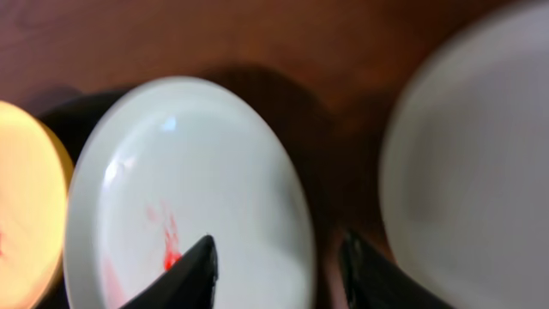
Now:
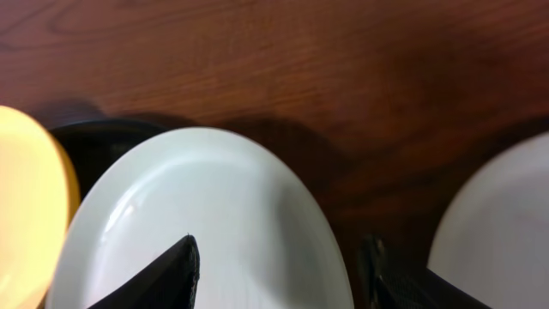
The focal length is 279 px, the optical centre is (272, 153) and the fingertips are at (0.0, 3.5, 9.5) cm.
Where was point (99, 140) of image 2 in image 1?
[83, 119]
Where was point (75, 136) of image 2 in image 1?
[60, 119]
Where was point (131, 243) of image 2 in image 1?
[127, 201]
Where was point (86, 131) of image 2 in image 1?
[68, 112]
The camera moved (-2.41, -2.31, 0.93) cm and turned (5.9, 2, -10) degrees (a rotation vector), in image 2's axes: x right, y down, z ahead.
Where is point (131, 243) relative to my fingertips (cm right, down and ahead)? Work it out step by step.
In image 1: (127, 201)
Lens distortion: small
Without the rotation = (127, 201) rotated by (-5.9, -2, 10) degrees = (103, 204)
Parallax in y = 204 - 243 = -39 px
Pixels from centre = 204 - 153 = 51 px
Depth = (focal length * move down - pixels from centre * move ahead) / parallax = (279 * (-2.31) - 51 * 0.93) / (-39) = (-644.49 - 47.43) / (-39) = -691.92 / (-39) = 17.7 cm
Right of the camera = (x - centre x) * depth / focal length = (131 - 272) * 17.7 / 279 = -8.9 cm
Down from the camera = (y - centre y) * depth / focal length = (243 - 153) * 17.7 / 279 = 5.7 cm
From the fingertips = (right, down, depth) - fingertips = (-8.9, 5.7, 17.7) - (0.0, 3.5, 9.5) = (-8.9, 2.2, 8.2) cm
Is that point where the fingertips would close? no
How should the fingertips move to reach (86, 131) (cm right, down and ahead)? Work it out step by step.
In image 1: (68, 112)
Lens distortion: small
Without the rotation = (68, 112) rotated by (-5.9, -2, 10) degrees = (64, 104)
Parallax in y = 104 - 131 = -27 px
Pixels from centre = 104 - 153 = -49 px
Depth = (focal length * move down - pixels from centre * move ahead) / parallax = (279 * (-2.31) - (-49) * 0.93) / (-27) = (-644.49 - (-45.57)) / (-27) = -598.92 / (-27) = 22.2 cm
Right of the camera: about -15.0 cm
Down from the camera: about -1.7 cm
From the fingertips = (right, down, depth) - fingertips = (-15.0, -1.7, 22.2) - (0.0, 3.5, 9.5) = (-15.0, -5.2, 12.7) cm
Is that point where the fingertips would close? no
